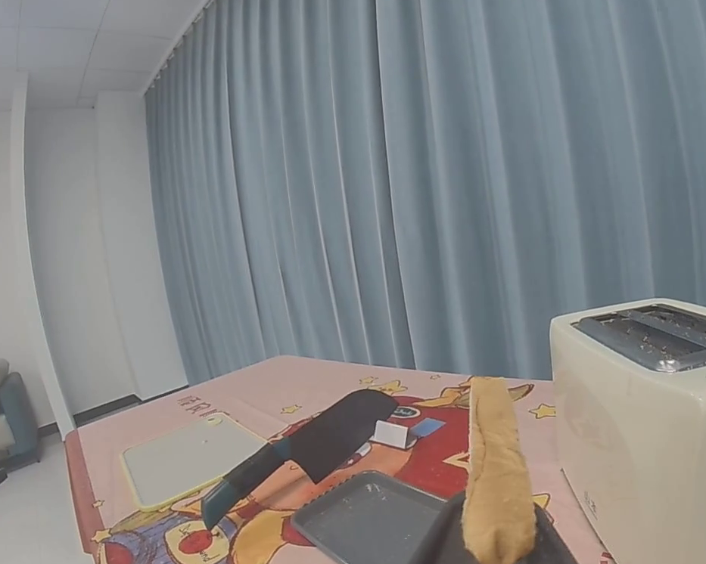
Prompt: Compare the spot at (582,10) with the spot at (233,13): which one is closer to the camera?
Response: the spot at (582,10)

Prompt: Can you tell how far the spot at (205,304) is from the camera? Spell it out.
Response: two hundred ninety-nine centimetres

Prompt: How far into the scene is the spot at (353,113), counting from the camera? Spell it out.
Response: one hundred forty-nine centimetres

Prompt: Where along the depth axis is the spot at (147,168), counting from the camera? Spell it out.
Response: three hundred seventy-one centimetres

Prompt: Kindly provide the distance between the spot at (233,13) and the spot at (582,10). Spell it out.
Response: two hundred fifteen centimetres

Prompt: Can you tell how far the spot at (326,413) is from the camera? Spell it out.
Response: forty-seven centimetres

